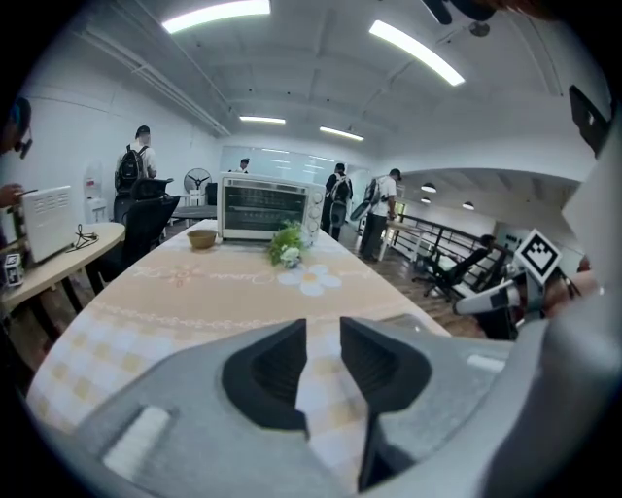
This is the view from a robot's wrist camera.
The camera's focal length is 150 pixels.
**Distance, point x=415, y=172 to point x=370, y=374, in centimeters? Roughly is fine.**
I get 435 cm.

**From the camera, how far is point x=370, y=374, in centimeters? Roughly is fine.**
Estimated at 6 cm.

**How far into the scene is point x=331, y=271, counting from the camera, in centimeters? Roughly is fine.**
47 cm.

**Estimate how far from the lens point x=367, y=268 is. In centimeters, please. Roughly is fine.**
About 53 cm.

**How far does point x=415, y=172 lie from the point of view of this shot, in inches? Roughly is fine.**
I'd say 122 in.

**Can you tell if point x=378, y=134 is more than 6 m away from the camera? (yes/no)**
no

